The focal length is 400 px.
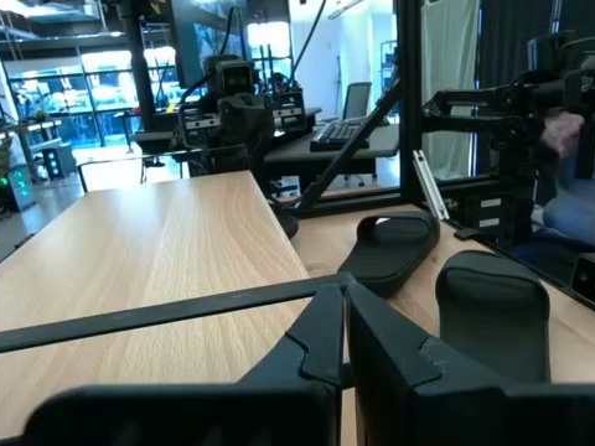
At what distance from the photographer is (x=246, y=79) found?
609mm

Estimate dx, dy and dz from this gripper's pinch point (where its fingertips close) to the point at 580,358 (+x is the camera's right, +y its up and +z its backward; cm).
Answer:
(23.9, -10.0, -23.7)

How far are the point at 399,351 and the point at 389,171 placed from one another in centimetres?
98.7

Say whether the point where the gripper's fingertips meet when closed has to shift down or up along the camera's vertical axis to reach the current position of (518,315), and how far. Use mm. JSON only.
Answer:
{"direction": "down", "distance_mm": 64}

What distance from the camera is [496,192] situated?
84.0 cm

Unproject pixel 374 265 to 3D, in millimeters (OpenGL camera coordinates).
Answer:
(97, -53, -500)

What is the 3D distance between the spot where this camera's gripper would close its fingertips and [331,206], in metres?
0.691

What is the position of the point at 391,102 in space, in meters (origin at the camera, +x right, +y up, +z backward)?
(0.178, 0.229, -0.759)

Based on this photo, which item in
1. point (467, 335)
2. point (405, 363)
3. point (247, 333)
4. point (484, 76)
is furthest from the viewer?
point (484, 76)

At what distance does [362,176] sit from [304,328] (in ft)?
3.315

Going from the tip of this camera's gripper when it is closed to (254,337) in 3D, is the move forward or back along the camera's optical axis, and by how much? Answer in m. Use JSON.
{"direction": "forward", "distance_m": 0.063}

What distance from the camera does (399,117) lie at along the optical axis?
77.9 cm

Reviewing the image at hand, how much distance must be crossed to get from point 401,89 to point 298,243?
0.355 m

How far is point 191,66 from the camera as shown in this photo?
1180mm

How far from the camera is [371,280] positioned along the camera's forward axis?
45.8 centimetres

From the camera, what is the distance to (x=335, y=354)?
2.64 inches

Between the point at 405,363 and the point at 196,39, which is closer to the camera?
the point at 405,363

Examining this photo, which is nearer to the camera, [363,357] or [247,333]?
[363,357]

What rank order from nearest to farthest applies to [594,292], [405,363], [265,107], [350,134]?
1. [405,363]
2. [594,292]
3. [265,107]
4. [350,134]

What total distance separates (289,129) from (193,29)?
400 millimetres

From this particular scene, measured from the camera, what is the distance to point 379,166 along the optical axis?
1066mm

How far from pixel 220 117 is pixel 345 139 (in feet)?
1.829

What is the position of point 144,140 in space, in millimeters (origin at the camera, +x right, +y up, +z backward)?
(-465, 250, -1226)

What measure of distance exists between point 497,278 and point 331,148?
738mm

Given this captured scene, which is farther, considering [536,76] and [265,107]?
[536,76]

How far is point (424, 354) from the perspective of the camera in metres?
0.066

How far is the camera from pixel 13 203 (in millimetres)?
4179
